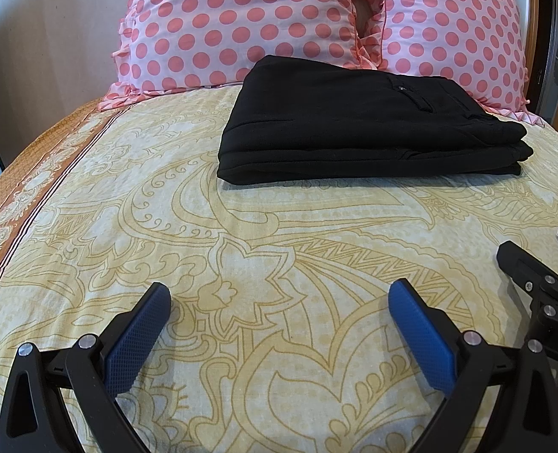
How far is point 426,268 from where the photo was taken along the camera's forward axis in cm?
12.6

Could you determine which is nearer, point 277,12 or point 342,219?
point 342,219

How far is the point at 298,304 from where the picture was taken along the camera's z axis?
4.63 inches

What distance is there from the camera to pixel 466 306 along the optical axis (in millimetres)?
106

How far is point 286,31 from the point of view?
13.13 inches

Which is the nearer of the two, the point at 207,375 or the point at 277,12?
the point at 207,375

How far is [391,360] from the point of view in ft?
0.311

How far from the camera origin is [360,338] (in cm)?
10.4

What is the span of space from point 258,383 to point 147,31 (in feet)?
1.652

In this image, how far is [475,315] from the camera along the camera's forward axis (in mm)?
101

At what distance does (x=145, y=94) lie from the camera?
388 mm

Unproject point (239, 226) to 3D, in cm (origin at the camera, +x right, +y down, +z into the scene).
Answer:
(-2.3, 0.0, 15.3)

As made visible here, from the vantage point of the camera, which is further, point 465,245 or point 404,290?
point 465,245

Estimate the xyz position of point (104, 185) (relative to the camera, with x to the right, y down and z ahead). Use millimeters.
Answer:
(-153, -34, 192)

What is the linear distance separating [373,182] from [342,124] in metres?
0.048

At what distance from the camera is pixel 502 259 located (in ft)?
0.385

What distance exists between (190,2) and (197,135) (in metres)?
0.291

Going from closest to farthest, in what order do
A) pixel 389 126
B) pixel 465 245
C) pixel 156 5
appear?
pixel 465 245 → pixel 389 126 → pixel 156 5

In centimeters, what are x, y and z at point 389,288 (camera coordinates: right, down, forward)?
(5.0, 2.9, 11.1)

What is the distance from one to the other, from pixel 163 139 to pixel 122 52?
333 millimetres

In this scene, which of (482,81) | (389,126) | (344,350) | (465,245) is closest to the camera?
(344,350)

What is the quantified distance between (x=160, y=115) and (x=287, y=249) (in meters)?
0.272

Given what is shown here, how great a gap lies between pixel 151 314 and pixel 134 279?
0.140 ft
